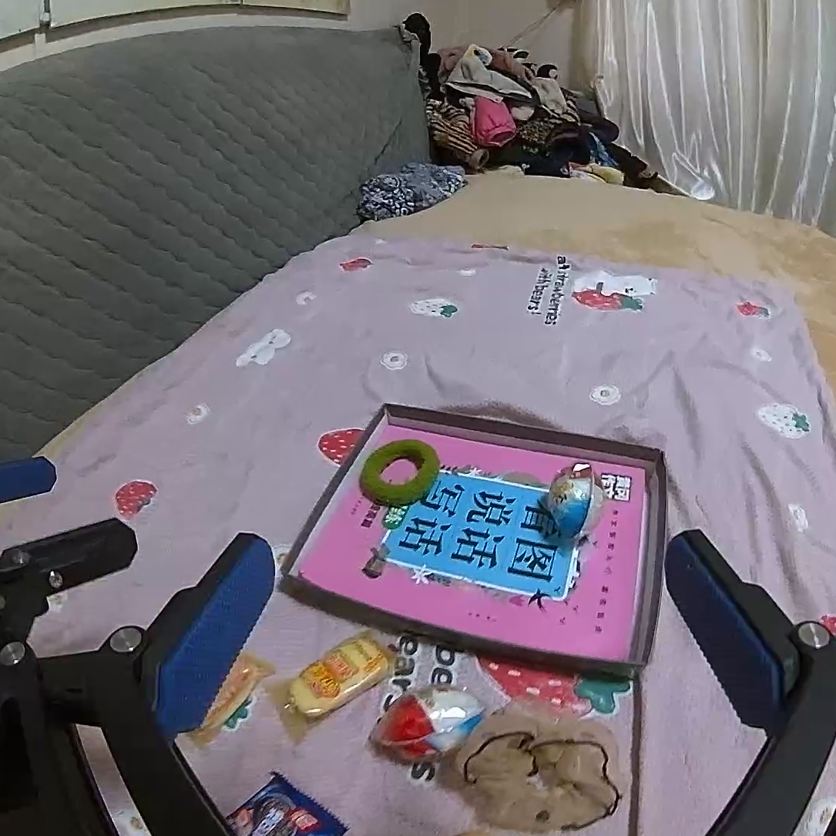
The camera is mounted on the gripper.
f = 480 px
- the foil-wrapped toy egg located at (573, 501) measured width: 0.049 m
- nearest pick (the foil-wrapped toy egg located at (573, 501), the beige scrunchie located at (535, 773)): The beige scrunchie
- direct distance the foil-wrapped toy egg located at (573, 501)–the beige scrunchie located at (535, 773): 0.222 m
